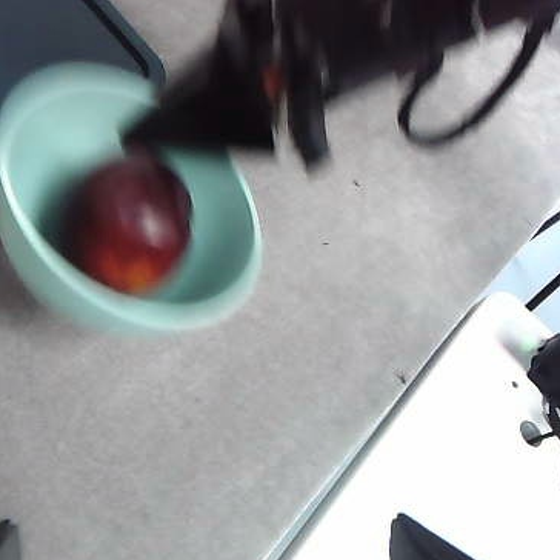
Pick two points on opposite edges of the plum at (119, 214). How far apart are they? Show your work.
Actual size: about 5.9 cm
Edges: (83, 183), (178, 266)
Apparent size = sqrt((178 - 83)^2 + (266 - 183)^2) = 126 px
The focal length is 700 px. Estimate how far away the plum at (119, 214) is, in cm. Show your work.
Distance from the camera = focal length * actual size / apparent size = 700 * 5.9 / 126 = 32.8 cm
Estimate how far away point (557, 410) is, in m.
0.505
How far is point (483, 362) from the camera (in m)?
0.507
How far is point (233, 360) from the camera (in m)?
0.411
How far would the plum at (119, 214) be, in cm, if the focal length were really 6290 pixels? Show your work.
Distance from the camera = focal length * actual size / apparent size = 6290 * 5.9 / 126 = 294.5 cm
